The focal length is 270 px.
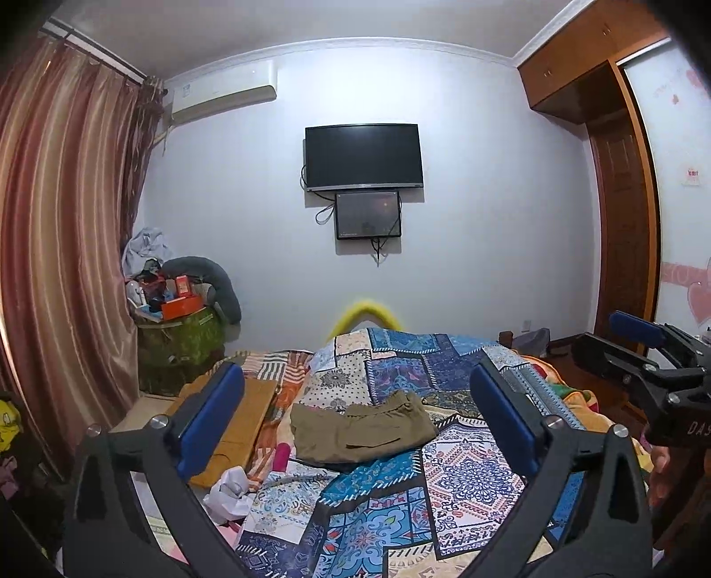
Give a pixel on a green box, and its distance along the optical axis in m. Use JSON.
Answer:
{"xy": [178, 351], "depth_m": 1.301}

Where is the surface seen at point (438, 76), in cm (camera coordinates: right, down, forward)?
(59.9, -155.8, 151.3)

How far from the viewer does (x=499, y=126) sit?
5.209 feet

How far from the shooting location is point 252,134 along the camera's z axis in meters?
1.561

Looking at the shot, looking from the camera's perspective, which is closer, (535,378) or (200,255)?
(535,378)

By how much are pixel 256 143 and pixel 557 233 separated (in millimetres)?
2349

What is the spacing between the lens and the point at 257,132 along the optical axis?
1.560 metres

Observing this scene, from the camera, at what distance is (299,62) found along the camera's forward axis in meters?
1.464

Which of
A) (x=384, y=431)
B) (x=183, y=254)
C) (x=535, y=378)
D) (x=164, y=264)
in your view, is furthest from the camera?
(x=183, y=254)

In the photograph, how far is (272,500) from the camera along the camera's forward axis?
360 millimetres

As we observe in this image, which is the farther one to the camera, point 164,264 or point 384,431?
point 164,264

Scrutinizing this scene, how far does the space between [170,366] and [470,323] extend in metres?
2.003

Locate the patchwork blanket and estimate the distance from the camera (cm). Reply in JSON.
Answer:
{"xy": [458, 489], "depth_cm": 32.2}

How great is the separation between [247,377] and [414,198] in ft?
4.600

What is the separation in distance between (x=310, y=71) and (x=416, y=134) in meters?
0.907

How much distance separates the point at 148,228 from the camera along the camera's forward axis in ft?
5.041

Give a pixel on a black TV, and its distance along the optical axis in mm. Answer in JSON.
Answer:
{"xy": [363, 156], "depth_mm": 1553}

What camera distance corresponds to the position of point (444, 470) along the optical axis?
38.6 centimetres

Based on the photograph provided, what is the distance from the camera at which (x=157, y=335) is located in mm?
1267

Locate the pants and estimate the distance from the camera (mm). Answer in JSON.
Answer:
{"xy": [361, 431], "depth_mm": 544}

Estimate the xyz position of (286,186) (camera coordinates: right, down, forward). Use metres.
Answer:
(-0.456, -0.641, 1.630)

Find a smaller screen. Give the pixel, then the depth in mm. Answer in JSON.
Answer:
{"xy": [367, 214], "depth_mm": 1604}

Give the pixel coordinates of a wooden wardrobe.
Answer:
[622,213]
